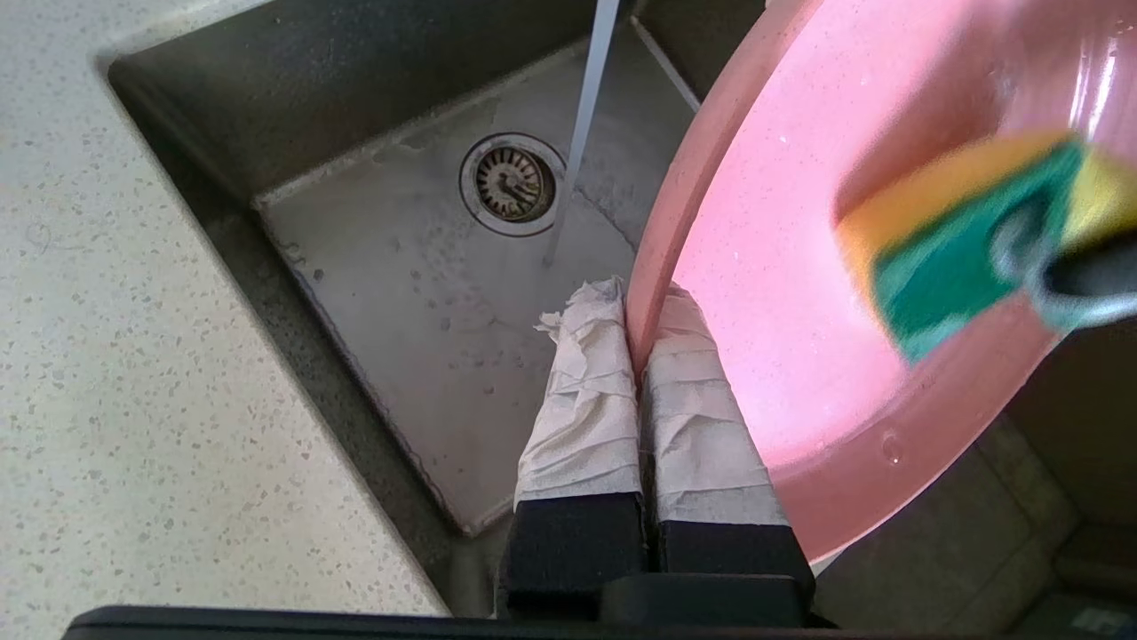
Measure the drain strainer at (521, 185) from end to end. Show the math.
Real span ≈ 10.0 cm
Edges: (461, 172), (558, 194)
Span in the image = √((558 − 461)² + (194 − 172)²) = 99 px
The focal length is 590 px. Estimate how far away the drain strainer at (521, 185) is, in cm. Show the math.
Depth = focal length × real span / span in the image = 590 × 10.0 / 99 = 59.6 cm
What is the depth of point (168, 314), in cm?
30.3
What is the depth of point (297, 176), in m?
0.530
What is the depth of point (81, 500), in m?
0.272
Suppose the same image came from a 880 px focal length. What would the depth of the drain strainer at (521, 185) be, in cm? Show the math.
Depth = focal length × real span / span in the image = 880 × 10.0 / 99 = 88.9 cm
